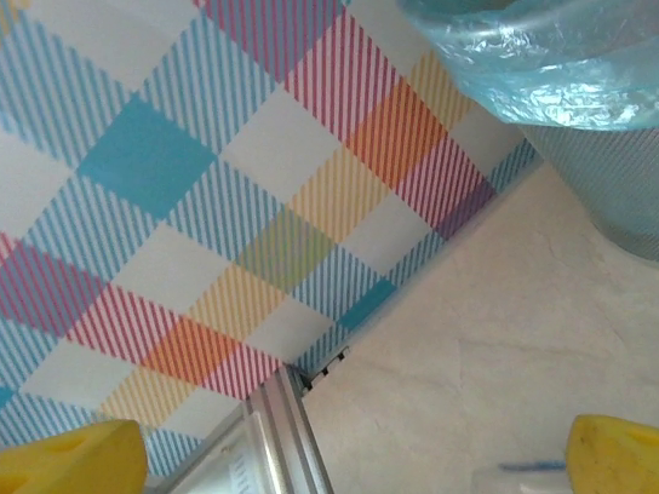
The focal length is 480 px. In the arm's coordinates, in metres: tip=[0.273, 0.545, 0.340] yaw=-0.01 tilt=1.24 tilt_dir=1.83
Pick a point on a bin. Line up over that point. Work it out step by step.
Bin: at (654, 189)
Going straight down, the gripper lands: below the image
Error right in the image ≈ 0.084 m
Error up in the image ≈ 0.190 m
Image right, in the arm's axes = (cos(yaw), sin(yaw)) = (cos(-0.01), sin(-0.01)) = (1.000, -0.010)
Image up, in the arm's axes = (-sin(yaw), cos(yaw)) = (0.010, 1.000)
Move = error right × image right + error up × image up = 0.084 × (1.000, -0.010) + 0.190 × (0.010, 1.000) = (0.086, 0.189) m
Goal = tip + move = (0.273, 0.545) + (0.086, 0.189) = (0.359, 0.734) m
Length of the move = √(0.086² + 0.189²) = 0.208 m
Already lined up (within 0.02 m)? 0.208 ≥ 0.02, so no
